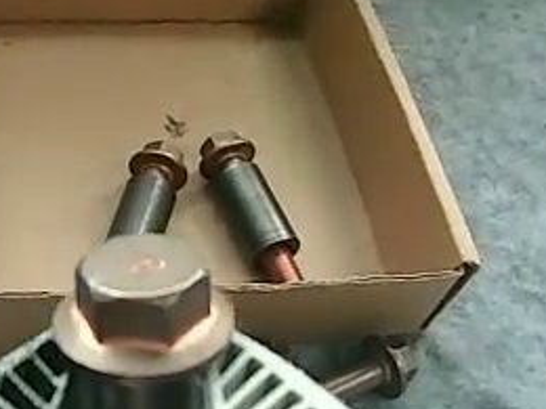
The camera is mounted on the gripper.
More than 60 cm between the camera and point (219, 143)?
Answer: No
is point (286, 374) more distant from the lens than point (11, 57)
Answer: No
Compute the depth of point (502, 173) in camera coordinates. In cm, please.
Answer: 38 cm
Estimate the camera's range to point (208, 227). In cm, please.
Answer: 32 cm
